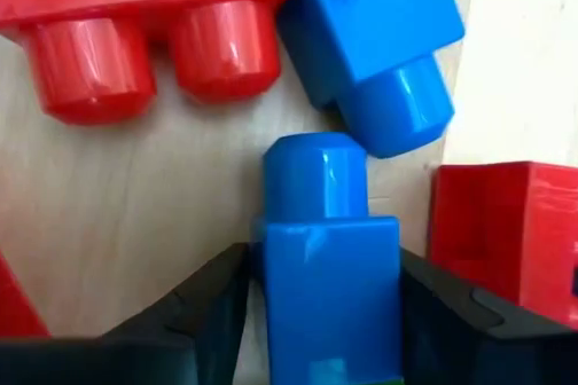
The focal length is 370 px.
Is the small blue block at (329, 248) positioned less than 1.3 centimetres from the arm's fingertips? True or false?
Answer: false
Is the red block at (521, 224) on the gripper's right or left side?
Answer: right
